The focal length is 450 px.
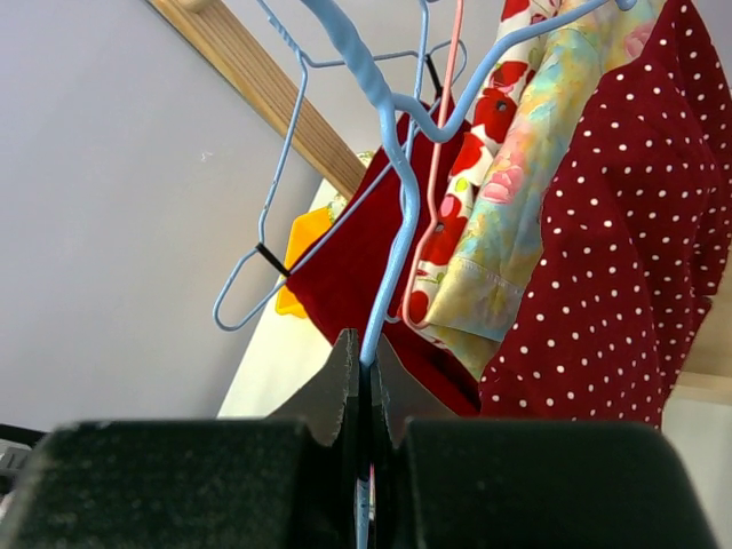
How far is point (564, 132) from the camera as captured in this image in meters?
0.348

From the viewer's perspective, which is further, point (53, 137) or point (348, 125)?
point (348, 125)

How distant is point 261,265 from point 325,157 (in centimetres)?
63.3

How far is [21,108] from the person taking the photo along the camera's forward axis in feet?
2.315

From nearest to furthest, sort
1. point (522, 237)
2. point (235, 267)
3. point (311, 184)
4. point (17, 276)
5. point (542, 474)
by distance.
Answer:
point (542, 474) → point (522, 237) → point (17, 276) → point (235, 267) → point (311, 184)

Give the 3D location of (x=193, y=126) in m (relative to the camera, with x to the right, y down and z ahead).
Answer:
(-0.368, -0.318, 0.926)

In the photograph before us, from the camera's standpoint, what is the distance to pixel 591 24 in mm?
364

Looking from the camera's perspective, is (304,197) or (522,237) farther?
(304,197)

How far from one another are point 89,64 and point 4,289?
0.409 meters

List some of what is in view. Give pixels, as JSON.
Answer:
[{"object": "blue hanger", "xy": [408, 217]}, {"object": "skirt", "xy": [618, 263]}]

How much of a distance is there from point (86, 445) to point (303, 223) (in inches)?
39.80

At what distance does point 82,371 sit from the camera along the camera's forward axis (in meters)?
0.795

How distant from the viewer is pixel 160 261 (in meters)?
0.891

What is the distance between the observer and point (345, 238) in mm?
427

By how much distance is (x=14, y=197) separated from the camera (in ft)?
2.317

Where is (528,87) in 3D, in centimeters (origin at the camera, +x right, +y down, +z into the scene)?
(12.8, -15.5, 36.0)

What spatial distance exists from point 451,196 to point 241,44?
236 mm

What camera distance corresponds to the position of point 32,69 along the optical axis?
71.4cm
